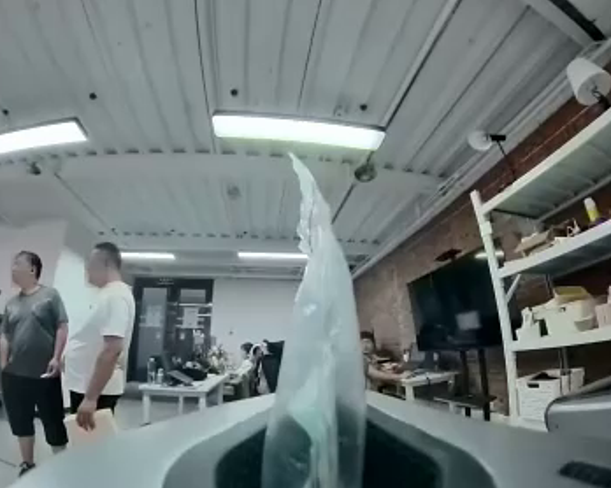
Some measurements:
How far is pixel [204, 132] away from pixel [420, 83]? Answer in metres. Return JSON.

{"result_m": 1.874}

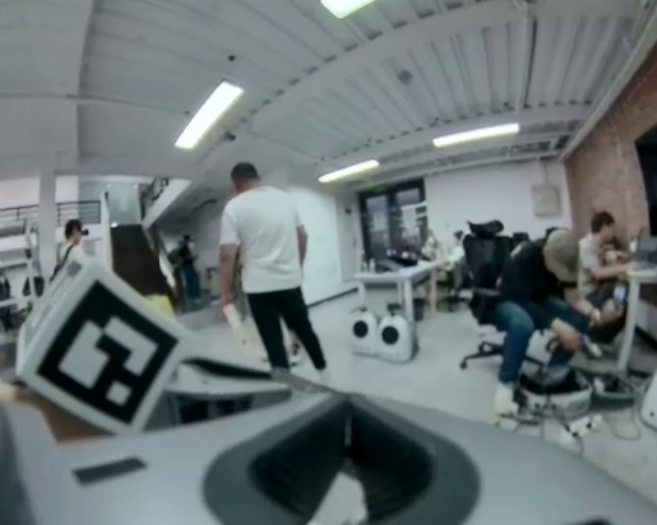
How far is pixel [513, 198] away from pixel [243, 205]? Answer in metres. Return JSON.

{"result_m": 5.057}

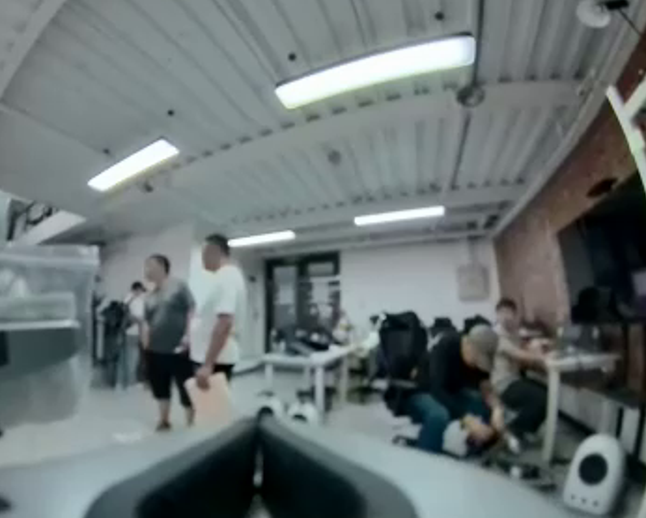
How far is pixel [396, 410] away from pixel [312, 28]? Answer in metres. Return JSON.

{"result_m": 2.662}

